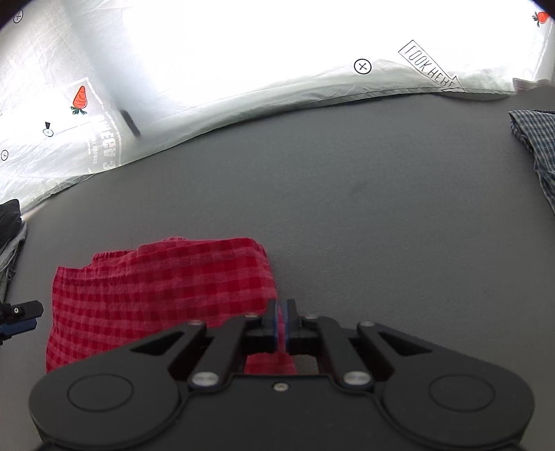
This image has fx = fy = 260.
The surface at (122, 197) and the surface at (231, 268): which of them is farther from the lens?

surface at (122, 197)

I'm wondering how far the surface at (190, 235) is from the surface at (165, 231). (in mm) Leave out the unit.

39

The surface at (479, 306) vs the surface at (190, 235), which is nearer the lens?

surface at (479, 306)

